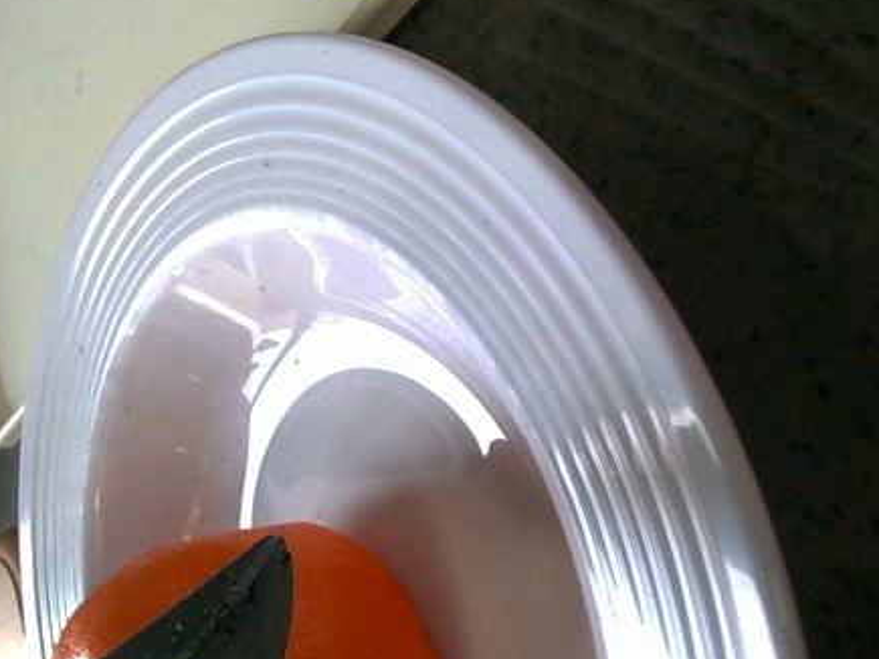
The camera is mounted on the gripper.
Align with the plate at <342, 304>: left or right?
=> Left
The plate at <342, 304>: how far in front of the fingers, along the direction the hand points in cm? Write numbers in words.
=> Six centimetres
